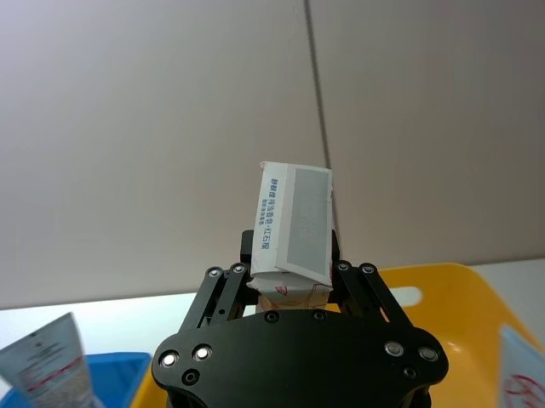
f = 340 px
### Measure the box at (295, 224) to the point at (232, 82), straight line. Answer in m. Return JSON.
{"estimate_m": 0.35}

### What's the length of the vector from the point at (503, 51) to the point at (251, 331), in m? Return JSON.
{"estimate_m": 0.45}

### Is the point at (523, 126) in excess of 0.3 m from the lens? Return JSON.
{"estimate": true}

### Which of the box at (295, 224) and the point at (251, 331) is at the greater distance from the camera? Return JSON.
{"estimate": "box at (295, 224)"}

